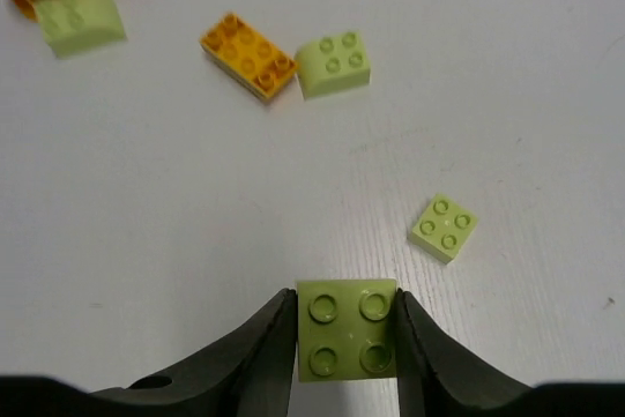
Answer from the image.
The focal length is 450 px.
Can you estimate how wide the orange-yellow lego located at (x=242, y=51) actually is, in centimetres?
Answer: 3.4 centimetres.
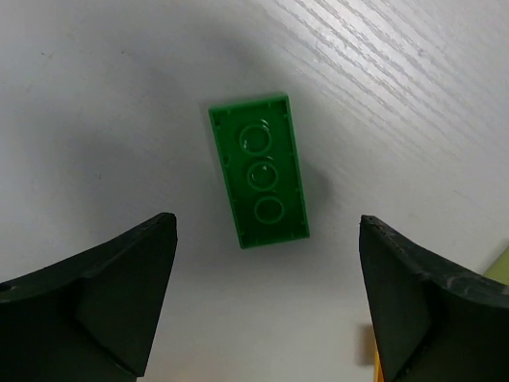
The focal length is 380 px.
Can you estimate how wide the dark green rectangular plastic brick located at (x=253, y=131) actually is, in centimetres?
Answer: 3.1 centimetres.
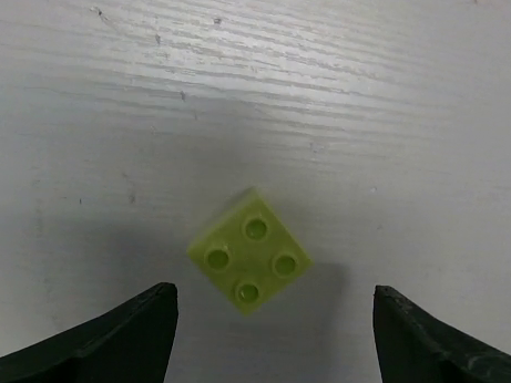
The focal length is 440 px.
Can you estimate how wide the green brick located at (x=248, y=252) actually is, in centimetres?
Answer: 3.1 centimetres.
